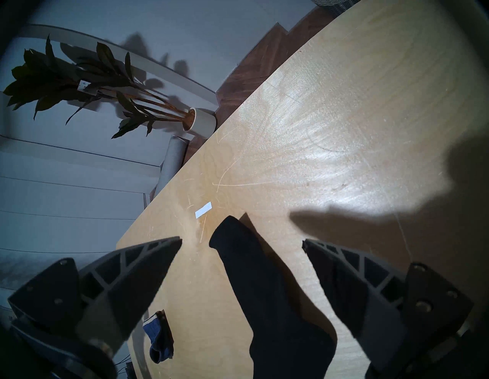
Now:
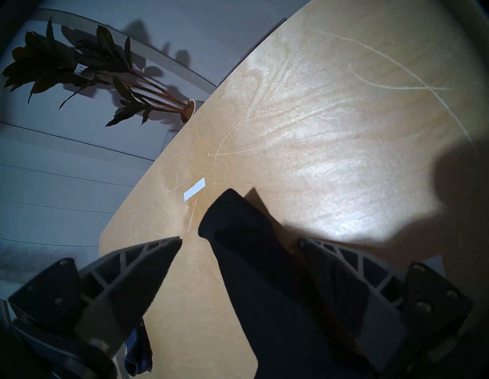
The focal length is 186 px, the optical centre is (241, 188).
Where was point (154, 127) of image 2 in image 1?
[157, 135]
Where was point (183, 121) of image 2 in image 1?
[185, 128]
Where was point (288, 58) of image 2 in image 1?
[267, 116]
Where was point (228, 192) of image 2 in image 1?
[229, 218]
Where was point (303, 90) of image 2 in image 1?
[277, 145]
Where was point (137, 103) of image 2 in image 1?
[140, 114]
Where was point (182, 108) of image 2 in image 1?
[183, 116]
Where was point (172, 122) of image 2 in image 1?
[175, 130]
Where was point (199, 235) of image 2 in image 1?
[210, 245]
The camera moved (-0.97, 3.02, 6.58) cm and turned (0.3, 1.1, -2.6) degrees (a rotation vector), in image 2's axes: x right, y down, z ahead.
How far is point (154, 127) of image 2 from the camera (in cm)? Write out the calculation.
Same point in image 1: (157, 135)
Lens distortion: small
With the camera's turn undone = (157, 135) rotated by (-0.3, -1.1, 2.6) degrees = (155, 132)
Shift in y = 132 - 127 = 5 px, too small to triangulate
Estimated depth ~ 185.5 cm
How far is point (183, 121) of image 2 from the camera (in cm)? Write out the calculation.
Same point in image 1: (185, 128)
Lens distortion: small
With the camera's turn undone = (185, 128) rotated by (-0.3, -1.1, 2.6) degrees = (184, 126)
Shift in y = 126 - 121 = 5 px, too small to triangulate
Estimated depth ~ 146.7 cm
